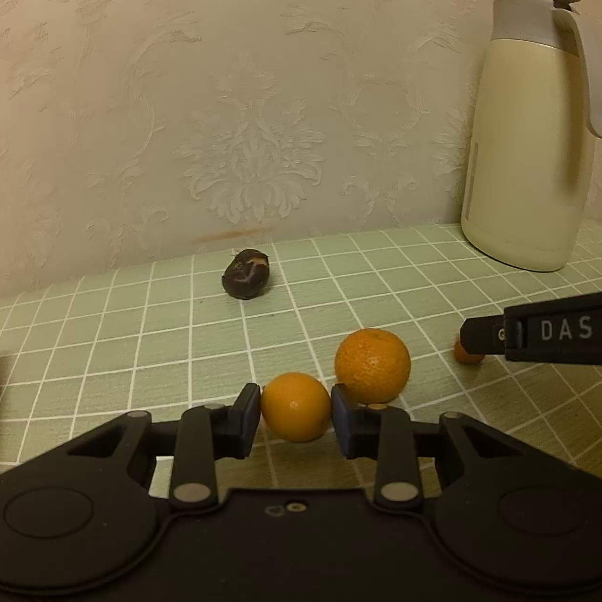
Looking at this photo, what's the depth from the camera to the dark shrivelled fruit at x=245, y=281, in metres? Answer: Around 0.252 m.
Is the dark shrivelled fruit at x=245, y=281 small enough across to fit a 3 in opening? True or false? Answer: True
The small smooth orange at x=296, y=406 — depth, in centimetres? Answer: The small smooth orange at x=296, y=406 sits about 13.4 cm away.
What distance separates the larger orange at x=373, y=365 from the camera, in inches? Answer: I'd estimate 6.5 in.
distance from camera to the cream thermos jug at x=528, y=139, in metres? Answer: I'd say 0.225 m.
